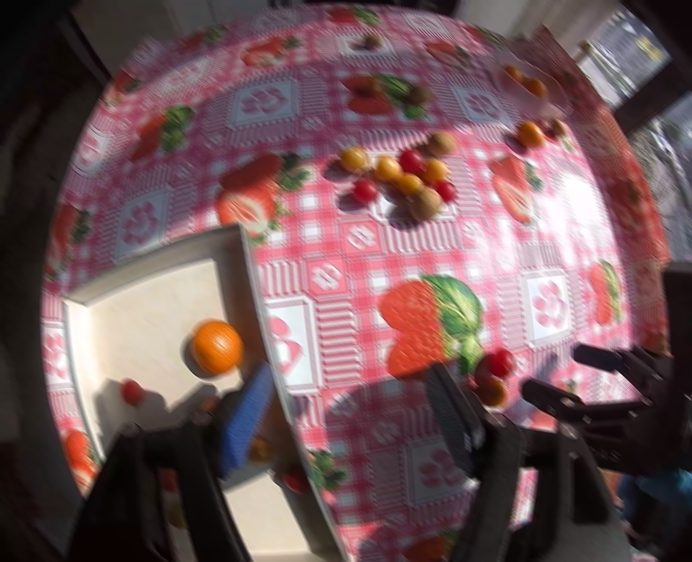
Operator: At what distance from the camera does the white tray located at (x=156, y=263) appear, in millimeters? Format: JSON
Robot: {"result_mm": 173}
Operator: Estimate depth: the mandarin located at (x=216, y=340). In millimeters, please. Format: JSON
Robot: {"result_mm": 152}
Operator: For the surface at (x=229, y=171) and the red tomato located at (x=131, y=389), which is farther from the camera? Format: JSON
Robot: {"result": "surface at (x=229, y=171)"}
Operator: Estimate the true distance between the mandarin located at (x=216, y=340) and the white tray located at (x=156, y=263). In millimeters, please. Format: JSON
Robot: {"result_mm": 92}
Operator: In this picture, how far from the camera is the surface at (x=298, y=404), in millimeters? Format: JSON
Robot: {"result_mm": 184}
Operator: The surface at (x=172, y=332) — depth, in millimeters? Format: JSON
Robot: {"result_mm": 180}
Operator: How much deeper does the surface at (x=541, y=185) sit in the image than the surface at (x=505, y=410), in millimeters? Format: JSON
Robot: {"result_mm": 35}
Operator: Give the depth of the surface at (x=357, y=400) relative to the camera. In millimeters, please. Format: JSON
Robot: {"result_mm": 186}
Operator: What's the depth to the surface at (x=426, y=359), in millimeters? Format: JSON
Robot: {"result_mm": 194}
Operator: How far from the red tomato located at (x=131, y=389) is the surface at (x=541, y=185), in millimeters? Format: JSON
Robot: {"result_mm": 452}
